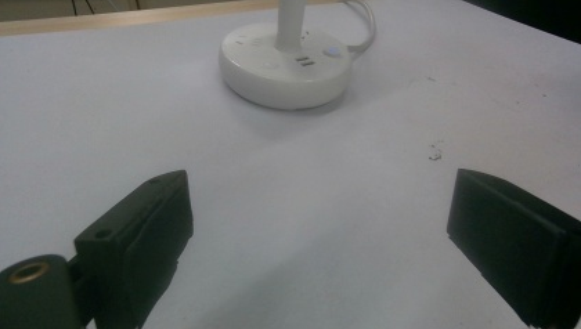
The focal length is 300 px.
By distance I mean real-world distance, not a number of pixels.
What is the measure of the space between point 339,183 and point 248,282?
8.7 centimetres

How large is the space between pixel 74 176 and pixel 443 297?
0.215 metres

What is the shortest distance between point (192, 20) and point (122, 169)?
0.245m

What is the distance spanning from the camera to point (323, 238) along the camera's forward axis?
0.166 m

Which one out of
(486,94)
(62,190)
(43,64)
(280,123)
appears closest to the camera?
(62,190)

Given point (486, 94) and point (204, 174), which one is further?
point (486, 94)

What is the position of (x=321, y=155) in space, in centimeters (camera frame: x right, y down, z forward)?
(2.2, -0.6, 21.3)

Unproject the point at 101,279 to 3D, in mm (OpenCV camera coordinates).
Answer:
(-39, 24, 62)

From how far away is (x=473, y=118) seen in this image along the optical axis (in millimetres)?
272

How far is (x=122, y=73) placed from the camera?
0.849 feet

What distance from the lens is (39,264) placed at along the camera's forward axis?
0.058 meters

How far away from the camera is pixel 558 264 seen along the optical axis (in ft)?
0.174

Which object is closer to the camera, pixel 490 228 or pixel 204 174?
pixel 490 228

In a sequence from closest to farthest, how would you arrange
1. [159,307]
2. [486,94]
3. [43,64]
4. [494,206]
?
[494,206]
[159,307]
[43,64]
[486,94]

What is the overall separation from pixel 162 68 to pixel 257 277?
0.215 metres

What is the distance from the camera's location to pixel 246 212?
172 millimetres

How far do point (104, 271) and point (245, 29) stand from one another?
0.860 feet

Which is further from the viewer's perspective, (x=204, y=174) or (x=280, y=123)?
(x=280, y=123)

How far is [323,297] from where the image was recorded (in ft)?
0.470

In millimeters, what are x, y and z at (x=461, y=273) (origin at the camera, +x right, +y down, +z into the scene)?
(92, 59, 161)

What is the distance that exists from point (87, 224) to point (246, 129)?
11.6 centimetres

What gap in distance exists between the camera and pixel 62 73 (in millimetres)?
248

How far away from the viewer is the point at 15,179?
17.0cm
